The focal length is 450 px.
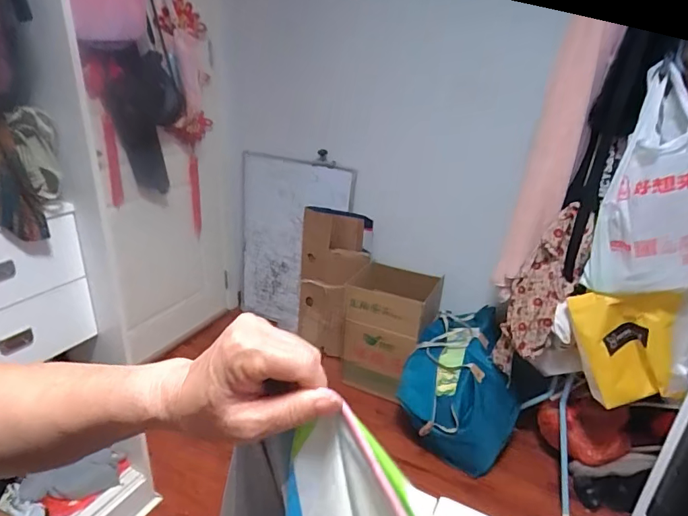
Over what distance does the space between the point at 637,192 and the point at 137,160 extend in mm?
1896

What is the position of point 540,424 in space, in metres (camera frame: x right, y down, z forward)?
(0.695, 0.590, 1.631)

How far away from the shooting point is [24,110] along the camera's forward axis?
39.11 inches

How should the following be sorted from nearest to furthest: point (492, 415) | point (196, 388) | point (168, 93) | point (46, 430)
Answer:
point (196, 388)
point (46, 430)
point (492, 415)
point (168, 93)

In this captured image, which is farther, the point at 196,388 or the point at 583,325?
the point at 583,325

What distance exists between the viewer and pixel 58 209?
1090 mm

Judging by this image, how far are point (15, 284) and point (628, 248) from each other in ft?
4.880

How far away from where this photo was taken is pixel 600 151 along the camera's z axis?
1261 millimetres

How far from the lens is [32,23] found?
0.952m

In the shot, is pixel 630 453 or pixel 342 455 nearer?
pixel 342 455

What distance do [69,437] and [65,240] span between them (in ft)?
3.135

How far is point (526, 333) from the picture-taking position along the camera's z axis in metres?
1.347

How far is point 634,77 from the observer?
1127 millimetres

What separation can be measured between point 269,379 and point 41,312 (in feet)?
3.465

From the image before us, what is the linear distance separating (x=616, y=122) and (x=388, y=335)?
100.0 cm

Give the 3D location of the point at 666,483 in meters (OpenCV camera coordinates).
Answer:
(0.816, 0.572, 1.174)

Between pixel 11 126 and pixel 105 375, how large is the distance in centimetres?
96.2

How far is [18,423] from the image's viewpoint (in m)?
0.321

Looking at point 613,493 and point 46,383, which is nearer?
point 46,383

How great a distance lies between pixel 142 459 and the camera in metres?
1.408

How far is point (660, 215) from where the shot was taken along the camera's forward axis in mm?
1092

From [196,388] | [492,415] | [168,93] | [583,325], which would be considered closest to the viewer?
[196,388]

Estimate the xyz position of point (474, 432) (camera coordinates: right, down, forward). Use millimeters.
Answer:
(409, 550, 1443)
